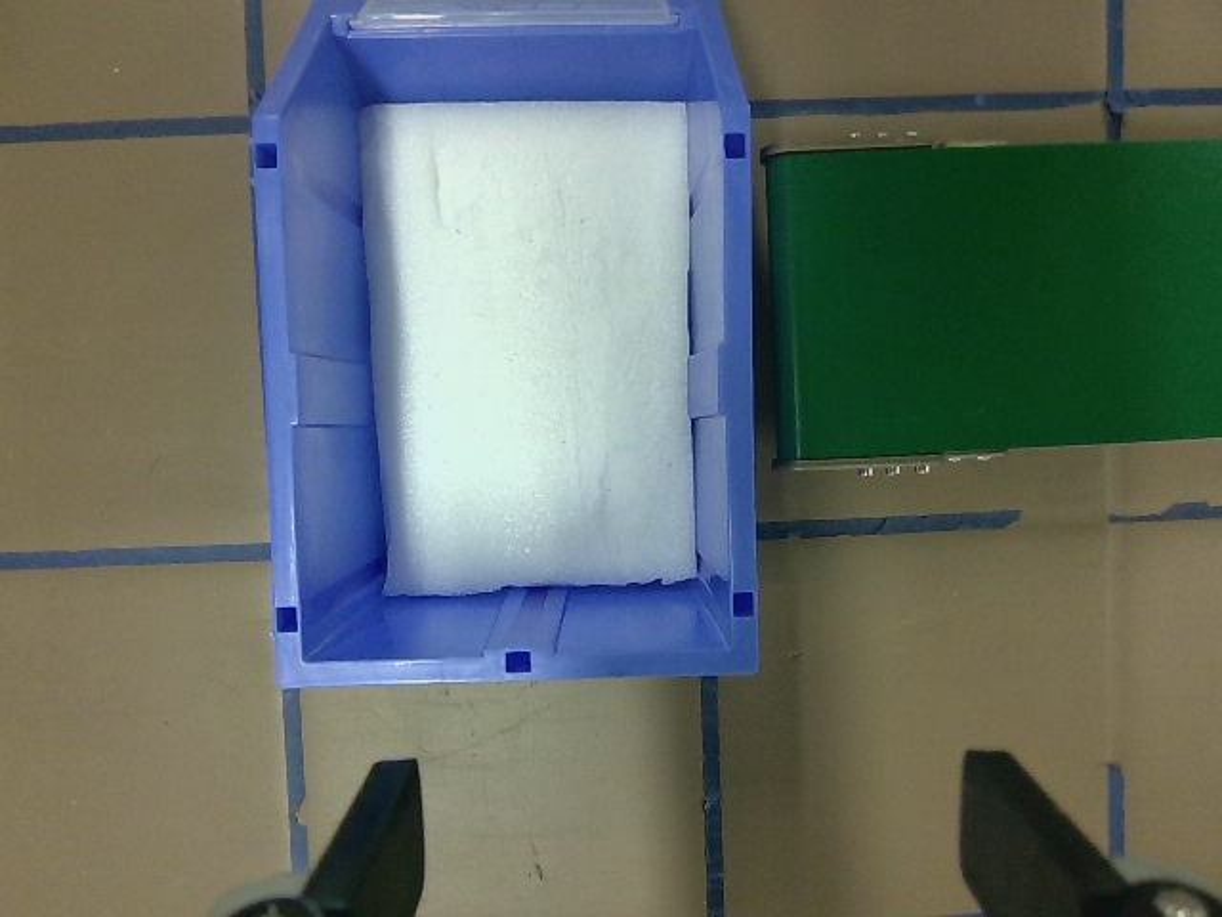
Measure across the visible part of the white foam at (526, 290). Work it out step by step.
True size ~ 25.4 cm
Edge pixels: (523, 104), (532, 583)
Size in pixels = sqrt((532 - 523)**2 + (583 - 104)**2) = 479 px
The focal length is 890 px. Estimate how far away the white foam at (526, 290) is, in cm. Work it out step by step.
Depth = focal length * true size / size in pixels = 890 * 25.4 / 479 = 47.2 cm
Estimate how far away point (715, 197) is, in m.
0.391
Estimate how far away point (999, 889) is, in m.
0.131
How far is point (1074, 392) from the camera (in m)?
0.440
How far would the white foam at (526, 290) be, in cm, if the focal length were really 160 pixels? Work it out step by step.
Depth = focal length * true size / size in pixels = 160 * 25.4 / 479 = 8.5 cm
